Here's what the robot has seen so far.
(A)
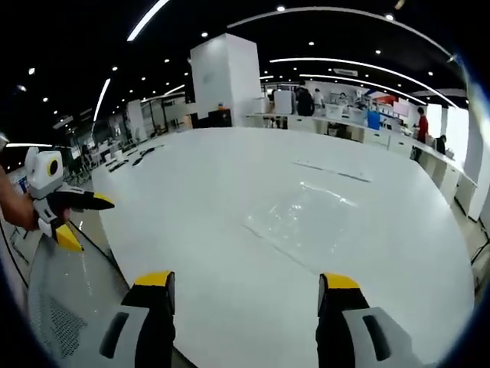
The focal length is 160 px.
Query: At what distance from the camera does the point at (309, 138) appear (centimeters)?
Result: 86.6 centimeters
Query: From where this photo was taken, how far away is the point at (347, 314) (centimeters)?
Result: 5.2 centimeters
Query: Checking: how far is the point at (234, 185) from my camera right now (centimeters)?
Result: 43.7 centimeters
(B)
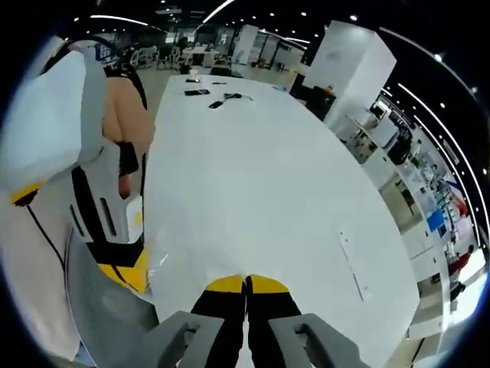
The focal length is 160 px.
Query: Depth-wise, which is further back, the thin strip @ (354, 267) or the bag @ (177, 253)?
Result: the thin strip
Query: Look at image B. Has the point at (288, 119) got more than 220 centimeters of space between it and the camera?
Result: no
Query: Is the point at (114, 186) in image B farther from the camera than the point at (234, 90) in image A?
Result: no
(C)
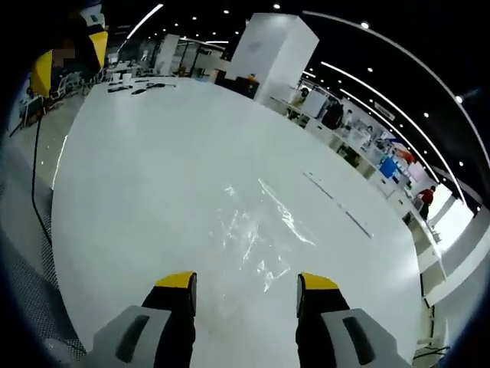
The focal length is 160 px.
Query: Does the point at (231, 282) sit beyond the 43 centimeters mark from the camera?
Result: no
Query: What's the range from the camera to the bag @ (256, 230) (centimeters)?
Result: 24.6 centimeters
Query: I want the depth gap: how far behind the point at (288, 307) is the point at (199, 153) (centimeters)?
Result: 16.8 centimeters
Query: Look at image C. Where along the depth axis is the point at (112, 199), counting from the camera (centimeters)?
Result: 18.2 centimeters
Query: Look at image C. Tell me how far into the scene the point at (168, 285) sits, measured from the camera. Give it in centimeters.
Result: 7.8 centimeters
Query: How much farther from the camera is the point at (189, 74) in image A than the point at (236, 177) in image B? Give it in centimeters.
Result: 220.8 centimeters
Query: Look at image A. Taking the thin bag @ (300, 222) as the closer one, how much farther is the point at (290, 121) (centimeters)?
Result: 197.0 centimeters
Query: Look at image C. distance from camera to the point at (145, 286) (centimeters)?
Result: 13.0 centimeters
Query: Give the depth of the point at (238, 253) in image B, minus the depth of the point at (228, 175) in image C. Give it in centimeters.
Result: 5.7 centimeters
